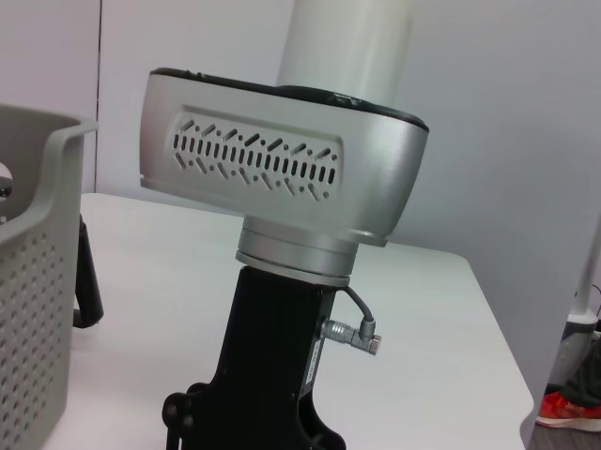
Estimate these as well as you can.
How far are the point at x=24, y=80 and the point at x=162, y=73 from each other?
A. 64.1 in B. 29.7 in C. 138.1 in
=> B. 29.7 in
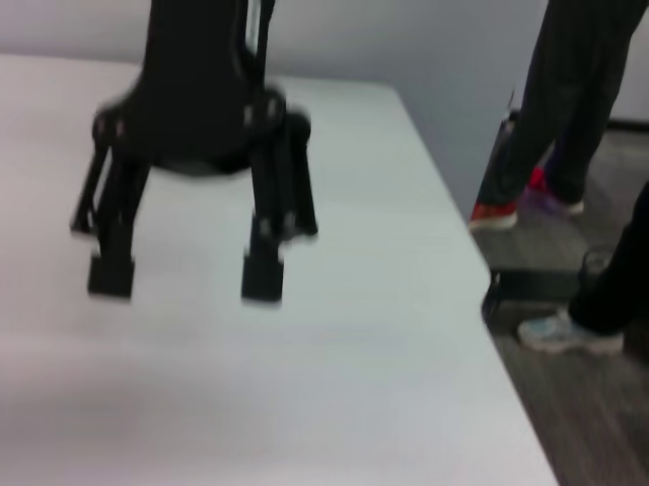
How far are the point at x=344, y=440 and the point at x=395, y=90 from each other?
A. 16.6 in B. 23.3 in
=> B. 23.3 in
